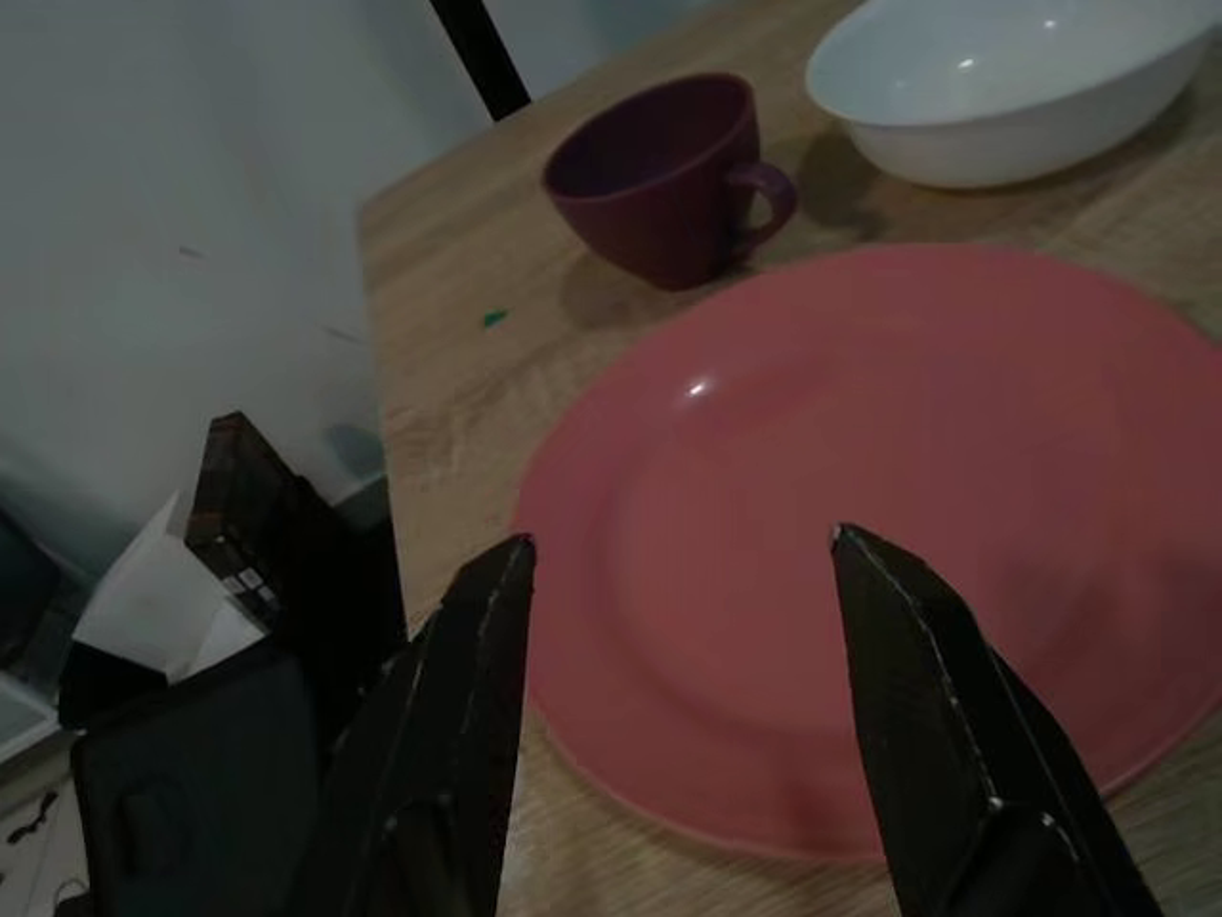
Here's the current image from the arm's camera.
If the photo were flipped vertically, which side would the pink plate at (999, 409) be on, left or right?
Right
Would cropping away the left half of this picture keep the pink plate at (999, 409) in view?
Yes
